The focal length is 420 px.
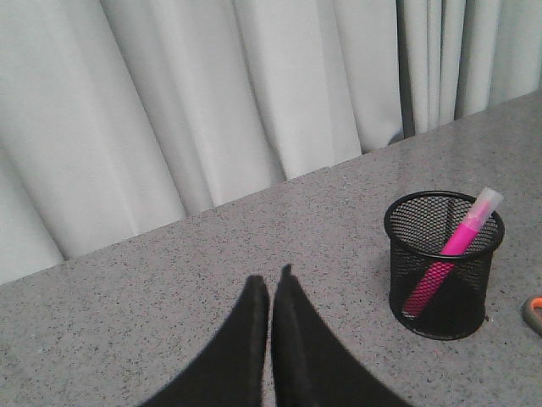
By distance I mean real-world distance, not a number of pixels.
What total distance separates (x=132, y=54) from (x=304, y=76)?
211 mm

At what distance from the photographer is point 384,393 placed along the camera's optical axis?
64 mm

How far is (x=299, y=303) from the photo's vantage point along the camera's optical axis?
3.68 inches

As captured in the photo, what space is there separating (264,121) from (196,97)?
123 millimetres

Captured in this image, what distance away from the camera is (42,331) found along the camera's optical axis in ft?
1.405

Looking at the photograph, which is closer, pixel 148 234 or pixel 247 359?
pixel 247 359

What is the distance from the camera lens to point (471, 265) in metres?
0.310

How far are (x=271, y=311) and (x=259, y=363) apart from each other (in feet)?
0.535

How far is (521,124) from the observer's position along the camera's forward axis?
0.650 m

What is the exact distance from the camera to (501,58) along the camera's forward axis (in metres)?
0.718

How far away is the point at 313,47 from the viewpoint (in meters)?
0.523

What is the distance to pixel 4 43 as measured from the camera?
419 millimetres

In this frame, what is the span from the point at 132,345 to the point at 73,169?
22.3 cm

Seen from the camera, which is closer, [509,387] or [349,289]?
[509,387]

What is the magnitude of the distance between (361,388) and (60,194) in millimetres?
524

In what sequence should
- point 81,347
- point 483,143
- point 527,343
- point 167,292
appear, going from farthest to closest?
point 483,143, point 167,292, point 81,347, point 527,343

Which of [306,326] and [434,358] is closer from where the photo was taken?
[306,326]

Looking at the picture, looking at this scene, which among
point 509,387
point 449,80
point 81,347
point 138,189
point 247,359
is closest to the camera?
point 247,359

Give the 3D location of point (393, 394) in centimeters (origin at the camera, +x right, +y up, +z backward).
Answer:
(1.9, -3.2, -6.4)

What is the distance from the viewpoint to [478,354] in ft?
1.116

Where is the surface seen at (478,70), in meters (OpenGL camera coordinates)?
(0.337, 0.189, -0.687)

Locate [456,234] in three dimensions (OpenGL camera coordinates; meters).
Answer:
(0.150, -0.039, -0.339)

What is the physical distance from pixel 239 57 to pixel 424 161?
0.982ft
